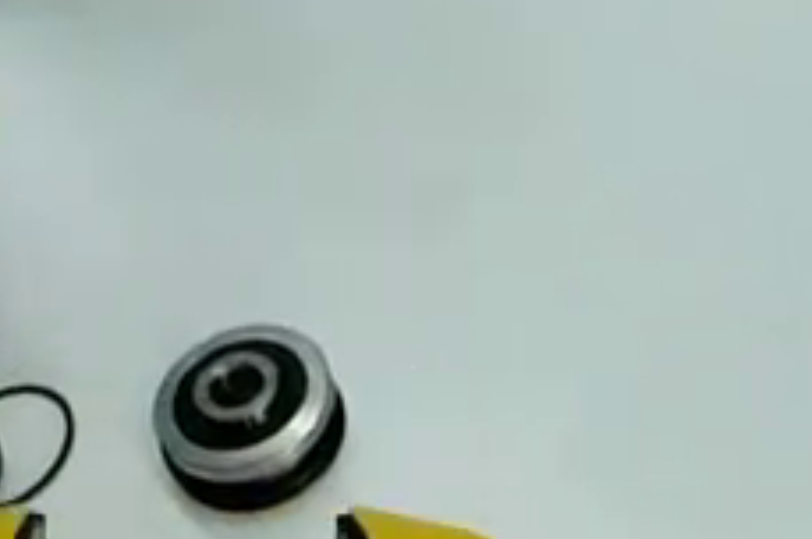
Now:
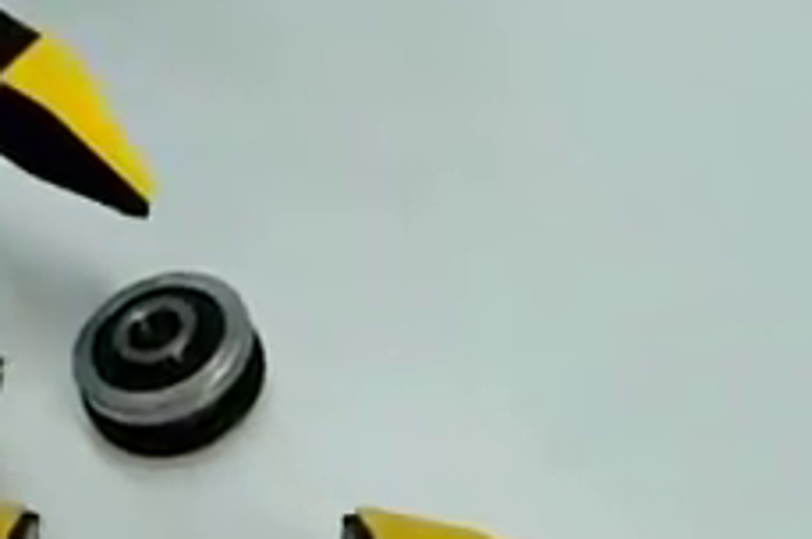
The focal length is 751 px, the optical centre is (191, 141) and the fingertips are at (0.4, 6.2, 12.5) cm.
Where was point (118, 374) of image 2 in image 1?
[200, 431]
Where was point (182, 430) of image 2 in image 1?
[264, 487]
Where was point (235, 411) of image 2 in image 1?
[318, 466]
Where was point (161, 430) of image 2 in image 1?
[244, 487]
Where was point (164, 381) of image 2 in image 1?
[248, 439]
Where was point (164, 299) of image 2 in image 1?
[244, 354]
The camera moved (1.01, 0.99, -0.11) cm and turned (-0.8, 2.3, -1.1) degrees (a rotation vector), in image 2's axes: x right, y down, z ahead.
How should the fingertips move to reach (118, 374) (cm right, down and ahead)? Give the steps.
Match in image 1: (200, 431)
Lens distortion: small
With the camera's turn undone = (200, 431) rotated by (0.8, -2.3, 1.1) degrees = (164, 419)
Parallax in x = 164 - 118 = 46 px
Pixels from centre = 164 - 191 = -27 px
Depth = (focal length * move right - pixels from centre * move ahead) / parallax = (751 * 1.01 - (-27) * (-0.11)) / 46 = (758.51 - 2.97) / 46 = 755.54 / 46 = 16.4 cm
Right of the camera ≈ -1.7 cm
Down from the camera ≈ 5.3 cm
Offset = (right, down, depth) - fingertips = (-1.7, 5.3, 16.4) - (0.4, 6.2, 12.5) = (-2.1, -0.9, 3.9) cm
Is that point where the fingertips would close? no
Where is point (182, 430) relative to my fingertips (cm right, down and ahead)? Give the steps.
Match in image 1: (264, 487)
Lens distortion: too large to triangulate
Estimated depth ≈ 15.0 cm
Right of the camera ≈ -0.2 cm
Down from the camera ≈ 6.1 cm
Offset = (right, down, depth) - fingertips = (-0.2, 6.1, 15.0) - (0.4, 6.2, 12.5) = (-0.6, -0.1, 2.5) cm
Is that point where the fingertips would close? no
